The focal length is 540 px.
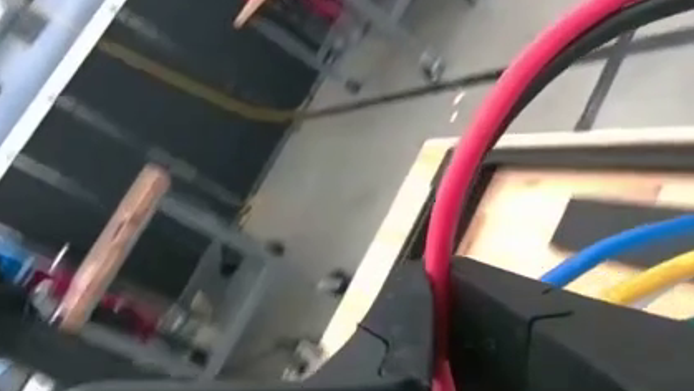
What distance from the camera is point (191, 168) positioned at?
13.795 ft

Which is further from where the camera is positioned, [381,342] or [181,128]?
[181,128]

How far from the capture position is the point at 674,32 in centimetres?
160.0

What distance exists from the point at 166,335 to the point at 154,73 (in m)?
2.12

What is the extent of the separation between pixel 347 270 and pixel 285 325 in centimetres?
49.2

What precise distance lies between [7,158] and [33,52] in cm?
75.2

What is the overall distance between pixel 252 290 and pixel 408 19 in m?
2.28

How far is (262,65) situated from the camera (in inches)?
170.03

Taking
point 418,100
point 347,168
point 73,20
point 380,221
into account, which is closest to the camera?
point 380,221

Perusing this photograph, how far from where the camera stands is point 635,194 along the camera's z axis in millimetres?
409

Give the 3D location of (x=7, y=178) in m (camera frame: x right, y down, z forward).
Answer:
(-2.272, -0.119, 3.731)

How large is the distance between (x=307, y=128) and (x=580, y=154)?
397.5cm

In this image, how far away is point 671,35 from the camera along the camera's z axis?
5.267ft

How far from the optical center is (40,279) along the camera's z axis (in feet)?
11.65

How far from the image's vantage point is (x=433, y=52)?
3140mm

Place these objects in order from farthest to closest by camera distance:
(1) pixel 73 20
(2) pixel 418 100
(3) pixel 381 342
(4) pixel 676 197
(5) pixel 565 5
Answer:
(1) pixel 73 20 → (2) pixel 418 100 → (5) pixel 565 5 → (4) pixel 676 197 → (3) pixel 381 342

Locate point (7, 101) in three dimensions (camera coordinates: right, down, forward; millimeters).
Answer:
(-2309, -641, 3780)

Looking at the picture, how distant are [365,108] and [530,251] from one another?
311.5 centimetres

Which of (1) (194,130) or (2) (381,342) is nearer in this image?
(2) (381,342)

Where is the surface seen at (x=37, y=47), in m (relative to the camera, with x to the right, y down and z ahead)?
(-2.136, -1.028, 3.813)

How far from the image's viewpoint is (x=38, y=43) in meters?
3.81

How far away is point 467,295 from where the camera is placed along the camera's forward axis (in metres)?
0.09

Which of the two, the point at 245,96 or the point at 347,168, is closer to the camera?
the point at 347,168
